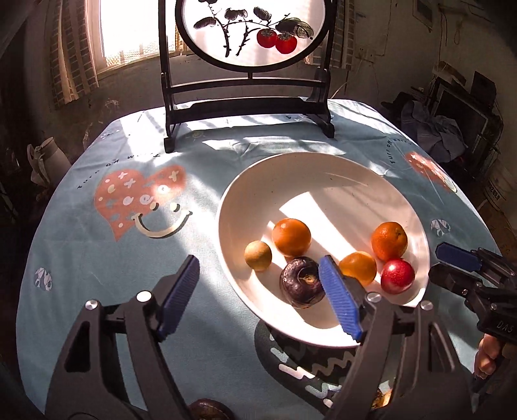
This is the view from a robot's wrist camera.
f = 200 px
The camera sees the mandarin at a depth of 17.7 centimetres.
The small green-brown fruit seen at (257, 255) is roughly 2.7 centimetres across.
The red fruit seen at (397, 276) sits 14.9 centimetres from the camera.
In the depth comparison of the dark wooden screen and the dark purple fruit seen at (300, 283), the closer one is the dark purple fruit.
